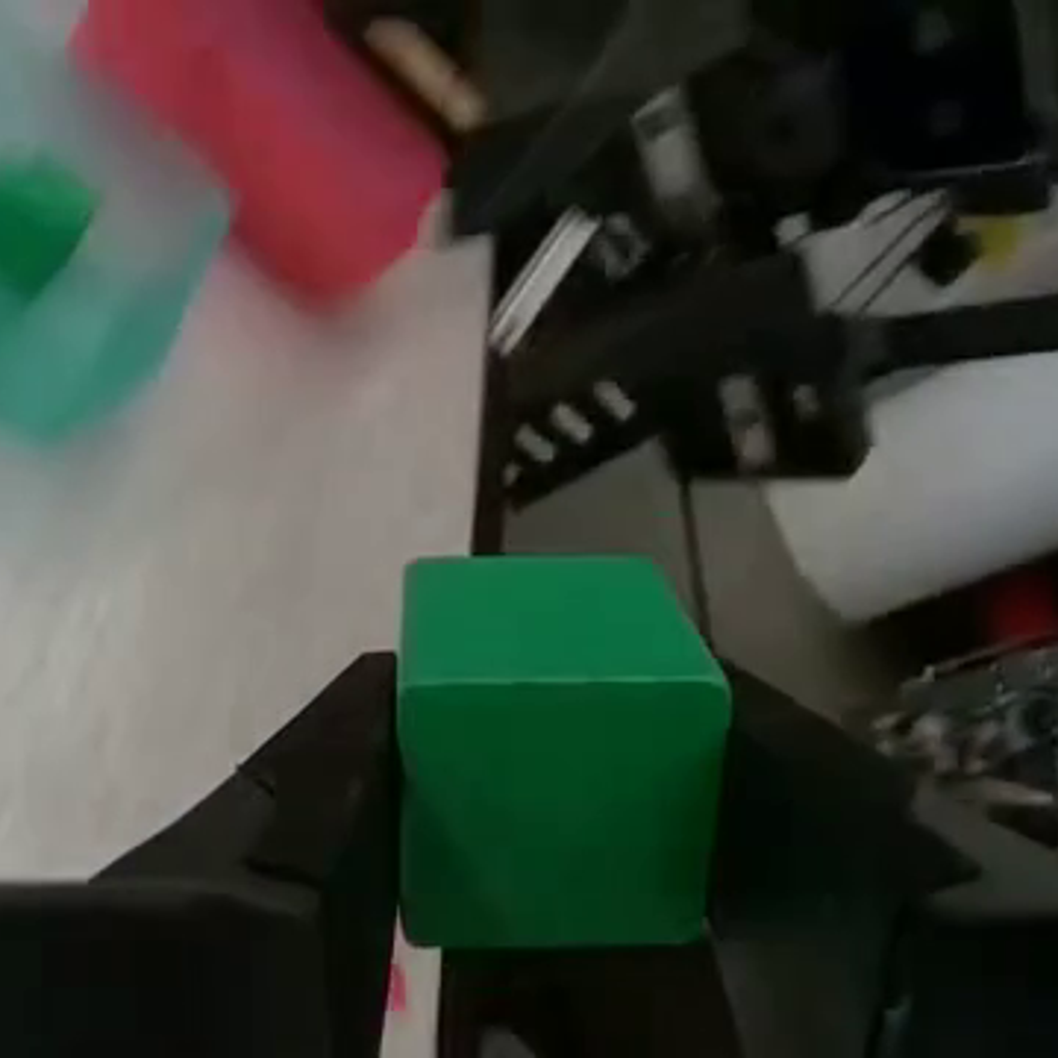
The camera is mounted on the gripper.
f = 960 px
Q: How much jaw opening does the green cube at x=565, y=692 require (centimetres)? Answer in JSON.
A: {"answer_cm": 2.9}
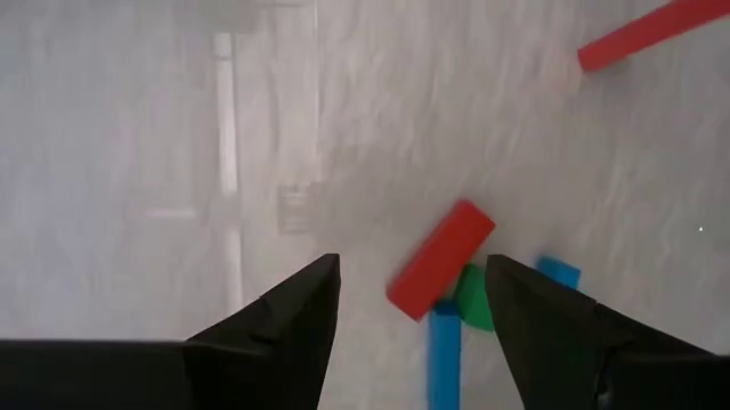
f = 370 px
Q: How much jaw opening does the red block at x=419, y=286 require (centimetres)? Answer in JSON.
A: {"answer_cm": 2.7}
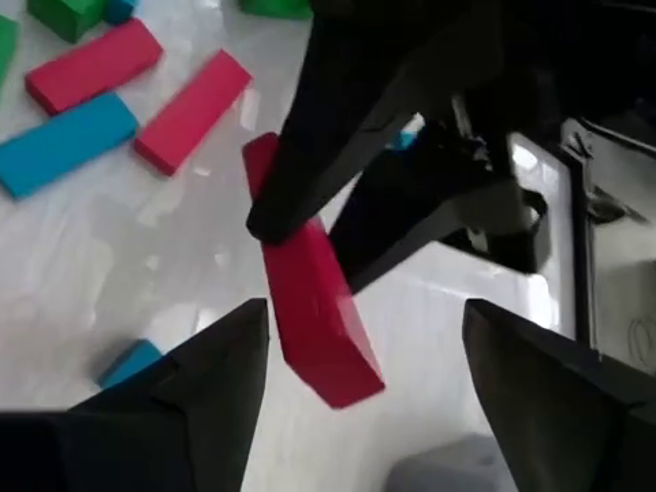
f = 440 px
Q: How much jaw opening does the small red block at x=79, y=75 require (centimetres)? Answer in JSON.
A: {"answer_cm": 2.8}
